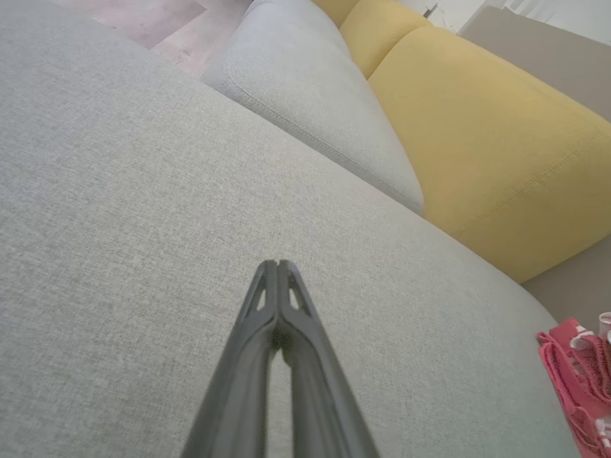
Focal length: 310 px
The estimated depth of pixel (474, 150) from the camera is 78.5 centimetres.
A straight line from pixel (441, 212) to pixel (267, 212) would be 62.6 centimetres long.
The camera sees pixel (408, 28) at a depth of 149.8 centimetres.
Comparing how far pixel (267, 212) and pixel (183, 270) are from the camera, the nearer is pixel (183, 270).
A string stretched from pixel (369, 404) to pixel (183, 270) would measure 15.2 centimetres.
